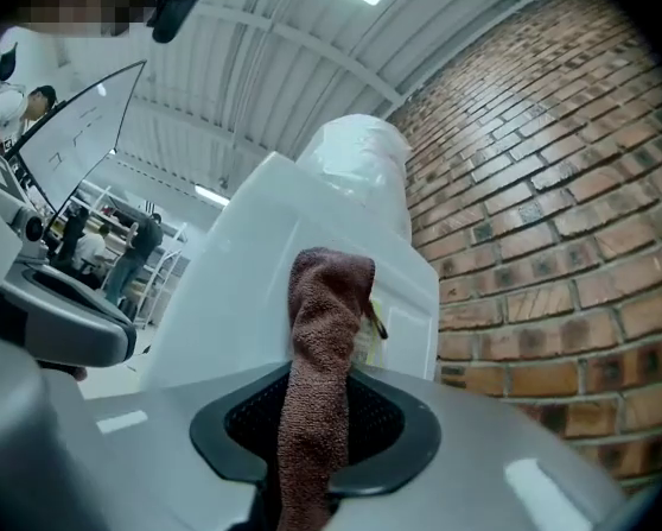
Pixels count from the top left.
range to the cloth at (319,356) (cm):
8.5
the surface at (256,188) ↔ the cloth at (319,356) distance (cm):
12.1
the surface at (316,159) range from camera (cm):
30.3
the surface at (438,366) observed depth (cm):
29.9
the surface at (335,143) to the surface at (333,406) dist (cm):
39.7
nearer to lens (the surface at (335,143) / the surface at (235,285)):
surface at (235,285)
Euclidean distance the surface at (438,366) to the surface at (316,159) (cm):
45.8
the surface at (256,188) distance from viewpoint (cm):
12.1
